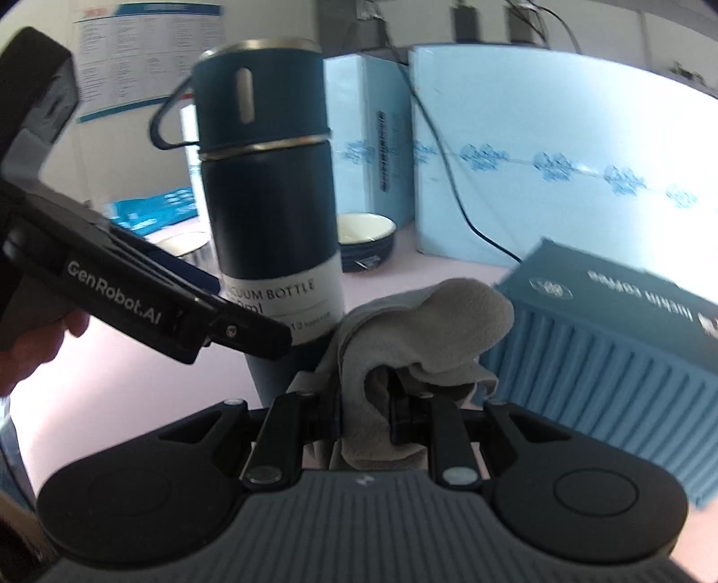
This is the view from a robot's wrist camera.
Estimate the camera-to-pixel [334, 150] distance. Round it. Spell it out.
forty-three centimetres
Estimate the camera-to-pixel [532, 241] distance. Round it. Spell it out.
thirty-six centimetres
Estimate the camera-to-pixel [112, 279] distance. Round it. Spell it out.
eight centimetres
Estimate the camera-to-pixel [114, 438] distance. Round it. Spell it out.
nineteen centimetres
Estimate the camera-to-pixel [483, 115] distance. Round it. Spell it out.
thirty-one centimetres
